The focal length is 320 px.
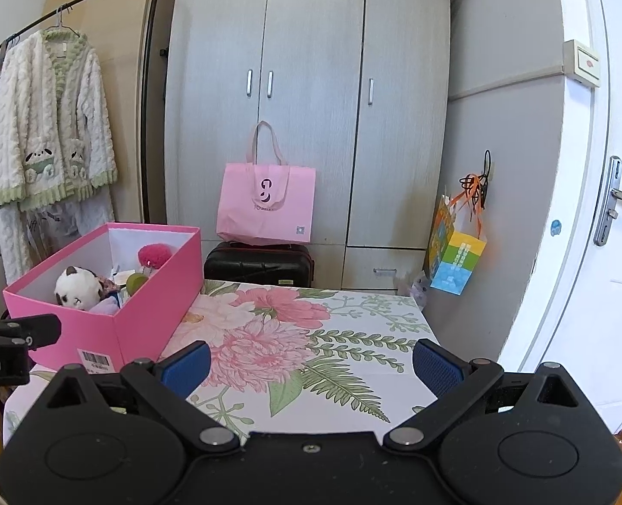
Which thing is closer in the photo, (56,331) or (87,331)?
(56,331)

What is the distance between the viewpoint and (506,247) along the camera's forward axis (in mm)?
716

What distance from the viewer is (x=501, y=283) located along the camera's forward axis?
2.361 ft

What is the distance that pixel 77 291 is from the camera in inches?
14.10

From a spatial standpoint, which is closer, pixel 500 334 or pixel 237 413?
pixel 237 413

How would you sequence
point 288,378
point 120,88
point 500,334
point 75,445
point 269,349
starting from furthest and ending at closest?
point 120,88 → point 500,334 → point 269,349 → point 288,378 → point 75,445

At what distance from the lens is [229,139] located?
42.26 inches

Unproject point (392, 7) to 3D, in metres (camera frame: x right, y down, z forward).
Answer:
(0.301, -0.922, 0.913)

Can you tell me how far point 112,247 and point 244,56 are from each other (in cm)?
81.8

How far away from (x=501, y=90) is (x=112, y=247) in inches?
41.89

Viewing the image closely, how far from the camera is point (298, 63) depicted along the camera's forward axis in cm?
99.0

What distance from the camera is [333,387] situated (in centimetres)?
36.2

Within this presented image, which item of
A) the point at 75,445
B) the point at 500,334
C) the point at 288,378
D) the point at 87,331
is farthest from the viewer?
the point at 500,334

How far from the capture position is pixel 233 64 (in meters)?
0.975

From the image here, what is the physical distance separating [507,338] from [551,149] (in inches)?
18.19

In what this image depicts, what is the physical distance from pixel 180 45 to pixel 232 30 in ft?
0.644

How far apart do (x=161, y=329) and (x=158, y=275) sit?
74 millimetres

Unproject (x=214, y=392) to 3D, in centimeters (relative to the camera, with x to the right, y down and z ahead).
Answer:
(-11.2, 15.9, 33.2)

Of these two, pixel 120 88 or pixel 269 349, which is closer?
pixel 269 349

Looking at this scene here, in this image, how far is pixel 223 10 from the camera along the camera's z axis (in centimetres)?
88.9

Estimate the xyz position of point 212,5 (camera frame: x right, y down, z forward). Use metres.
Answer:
(-0.356, -0.911, 0.876)

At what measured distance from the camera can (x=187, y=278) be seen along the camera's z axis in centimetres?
47.5

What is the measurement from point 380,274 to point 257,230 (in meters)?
0.557
